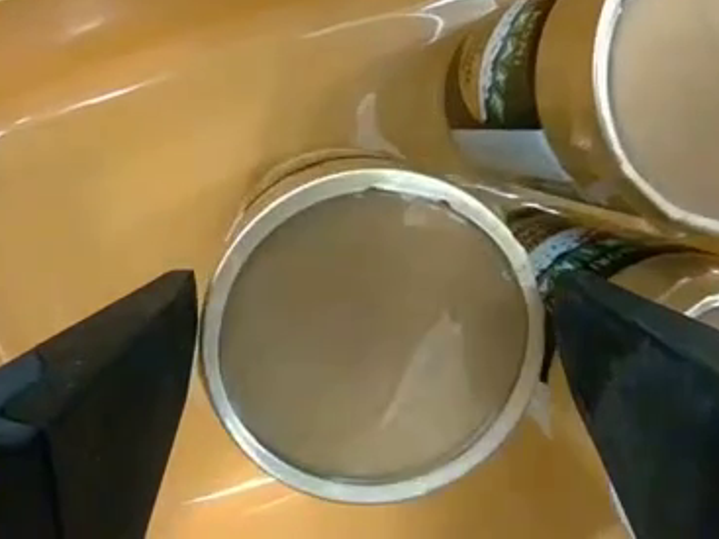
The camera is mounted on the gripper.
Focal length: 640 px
Q: Is the tan cylinder at (692, 91) on the left or right of the gripper as seen in the photo? Answer in a sentence.
A: The tan cylinder at (692, 91) is positioned to the gripper's right.
